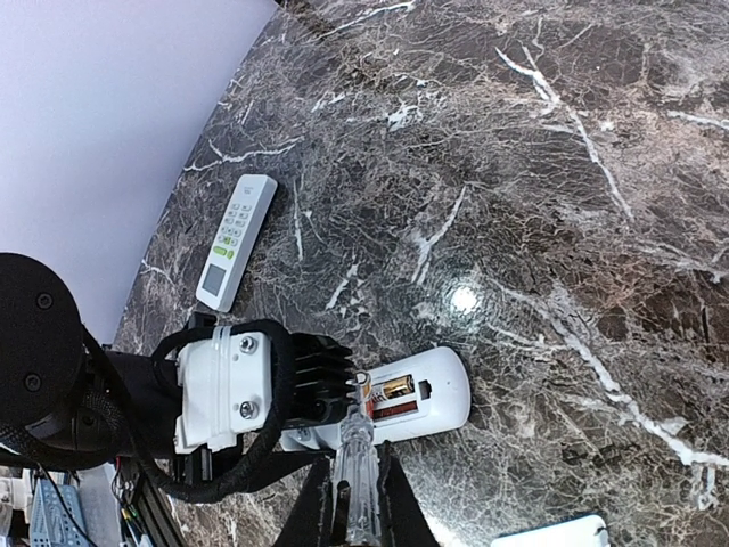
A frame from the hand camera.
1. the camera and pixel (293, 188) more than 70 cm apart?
No
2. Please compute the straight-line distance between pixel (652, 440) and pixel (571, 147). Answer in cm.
Around 16.6 cm, point to point.
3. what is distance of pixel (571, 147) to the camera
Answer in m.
Roughly 0.199 m from the viewpoint.
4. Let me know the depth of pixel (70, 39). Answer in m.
Close to 0.401 m.
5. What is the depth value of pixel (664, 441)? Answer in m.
Estimated at 0.129 m.
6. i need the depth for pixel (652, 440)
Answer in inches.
It's roughly 5.3 in from the lens.
